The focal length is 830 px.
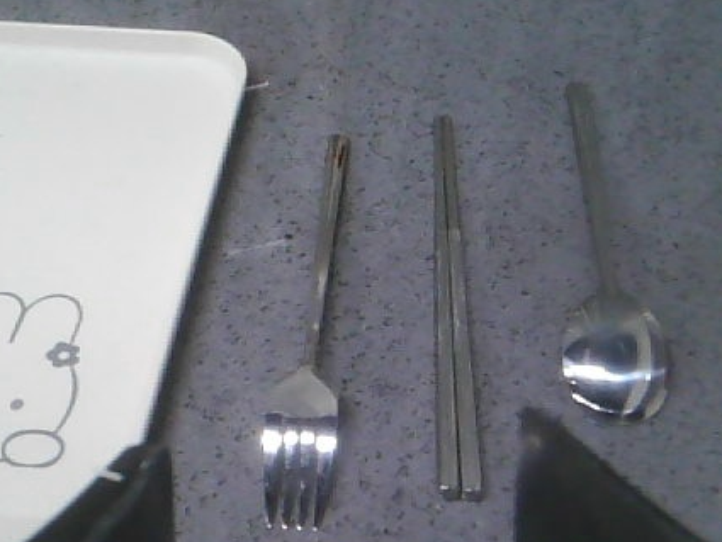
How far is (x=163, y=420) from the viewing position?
0.285 metres

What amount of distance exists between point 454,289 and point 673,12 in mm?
225

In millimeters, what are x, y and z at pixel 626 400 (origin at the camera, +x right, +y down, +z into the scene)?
(91, 44, 291)

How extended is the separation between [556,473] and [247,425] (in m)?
0.197

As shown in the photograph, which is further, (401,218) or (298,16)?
(298,16)

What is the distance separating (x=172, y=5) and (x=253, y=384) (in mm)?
250

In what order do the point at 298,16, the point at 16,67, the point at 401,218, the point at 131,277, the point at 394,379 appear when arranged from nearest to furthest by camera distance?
1. the point at 394,379
2. the point at 131,277
3. the point at 401,218
4. the point at 16,67
5. the point at 298,16

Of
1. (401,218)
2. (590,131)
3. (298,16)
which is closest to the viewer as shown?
(401,218)

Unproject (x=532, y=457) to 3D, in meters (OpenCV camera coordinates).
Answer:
(0.022, 0.024, 0.109)

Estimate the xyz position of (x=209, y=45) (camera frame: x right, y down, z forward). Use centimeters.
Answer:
(-7.4, -11.0, 40.6)

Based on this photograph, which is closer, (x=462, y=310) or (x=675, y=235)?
(x=462, y=310)

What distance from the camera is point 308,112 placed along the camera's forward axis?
0.393m

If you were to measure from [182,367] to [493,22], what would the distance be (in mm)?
254

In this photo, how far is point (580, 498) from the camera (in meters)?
0.093

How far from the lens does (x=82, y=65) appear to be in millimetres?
412

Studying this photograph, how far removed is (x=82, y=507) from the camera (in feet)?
0.302

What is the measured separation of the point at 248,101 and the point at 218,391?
16.3 cm

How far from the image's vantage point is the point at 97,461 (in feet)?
0.897

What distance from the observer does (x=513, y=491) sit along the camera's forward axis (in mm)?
270

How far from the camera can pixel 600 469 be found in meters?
0.101

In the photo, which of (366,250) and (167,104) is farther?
(167,104)

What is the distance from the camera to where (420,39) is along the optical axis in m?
0.431

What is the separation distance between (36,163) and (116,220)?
0.176ft
